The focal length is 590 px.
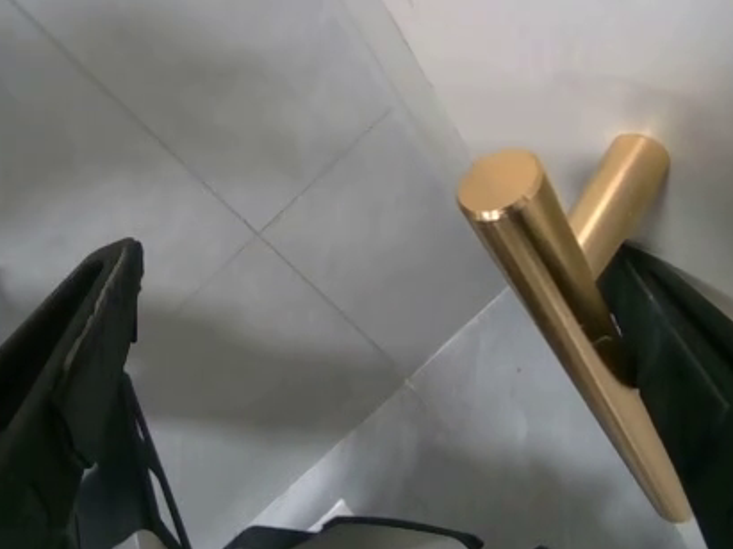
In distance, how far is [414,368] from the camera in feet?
2.952

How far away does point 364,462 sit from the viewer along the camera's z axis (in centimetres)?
93.3

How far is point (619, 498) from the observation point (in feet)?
2.304

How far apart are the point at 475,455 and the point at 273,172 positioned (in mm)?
490

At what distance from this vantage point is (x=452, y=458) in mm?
853

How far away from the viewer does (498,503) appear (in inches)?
30.85

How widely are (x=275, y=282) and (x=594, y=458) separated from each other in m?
0.450

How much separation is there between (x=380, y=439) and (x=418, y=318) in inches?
9.06

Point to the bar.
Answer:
[571,293]

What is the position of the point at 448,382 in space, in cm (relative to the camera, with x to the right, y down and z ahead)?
(12.4, 16.6, 90.9)

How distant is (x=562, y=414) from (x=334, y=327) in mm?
323

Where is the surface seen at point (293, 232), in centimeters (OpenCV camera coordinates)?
(-8.6, -4.9, 67.6)

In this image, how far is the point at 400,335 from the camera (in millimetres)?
840

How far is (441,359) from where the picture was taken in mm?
918

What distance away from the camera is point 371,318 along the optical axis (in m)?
0.801
